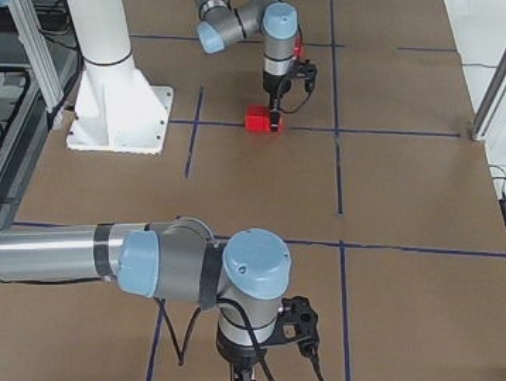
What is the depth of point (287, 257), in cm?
57.8
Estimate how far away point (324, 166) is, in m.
1.387
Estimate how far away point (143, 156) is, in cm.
140.3
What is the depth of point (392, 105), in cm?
152.8
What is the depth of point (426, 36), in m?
1.725
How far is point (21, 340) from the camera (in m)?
1.095
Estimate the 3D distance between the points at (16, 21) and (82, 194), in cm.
43.0
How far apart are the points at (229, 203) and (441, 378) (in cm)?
63.3
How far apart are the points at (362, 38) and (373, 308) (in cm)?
100.9
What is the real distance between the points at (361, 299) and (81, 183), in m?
0.763
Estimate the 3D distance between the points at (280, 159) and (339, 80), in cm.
38.9
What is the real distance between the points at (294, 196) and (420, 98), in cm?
55.4
